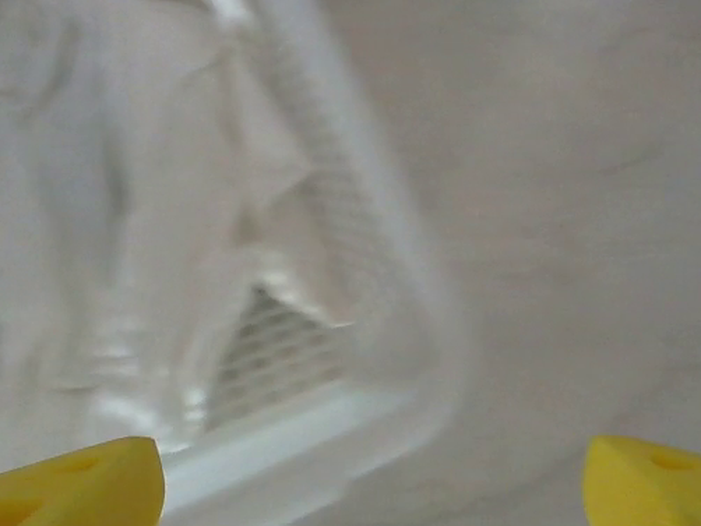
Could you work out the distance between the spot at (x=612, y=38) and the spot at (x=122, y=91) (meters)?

0.308 meters

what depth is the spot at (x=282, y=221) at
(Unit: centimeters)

28.8 centimeters

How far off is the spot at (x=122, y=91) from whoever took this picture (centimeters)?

26.6 centimeters

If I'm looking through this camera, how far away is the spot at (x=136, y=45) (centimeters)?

27.2 centimeters

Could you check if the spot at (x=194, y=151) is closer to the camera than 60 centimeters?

yes

